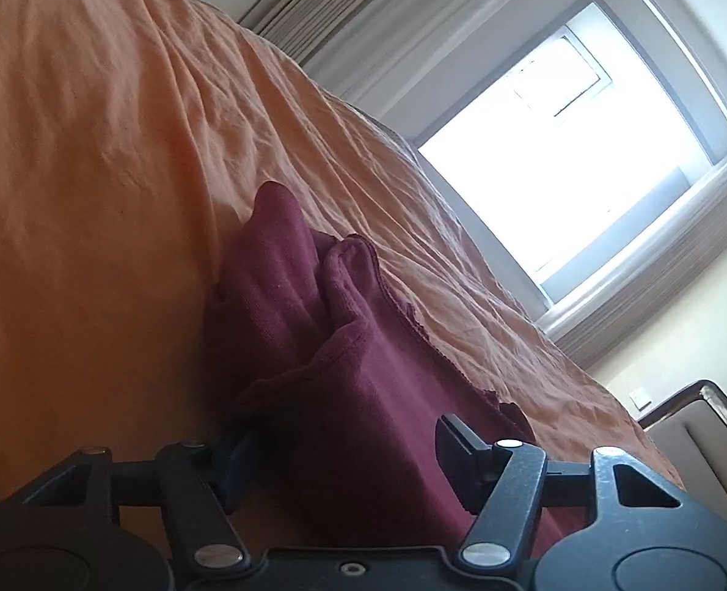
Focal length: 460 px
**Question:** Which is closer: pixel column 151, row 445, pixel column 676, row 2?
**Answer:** Pixel column 151, row 445.

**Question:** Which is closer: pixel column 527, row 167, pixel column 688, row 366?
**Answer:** Pixel column 688, row 366.

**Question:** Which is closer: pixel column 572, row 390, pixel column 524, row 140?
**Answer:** Pixel column 572, row 390.

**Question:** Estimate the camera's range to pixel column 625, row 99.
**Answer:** About 2.95 metres.

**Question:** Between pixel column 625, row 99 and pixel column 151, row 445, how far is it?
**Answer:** About 3.88 metres.

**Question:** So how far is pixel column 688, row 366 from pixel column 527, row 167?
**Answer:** About 1.86 metres.

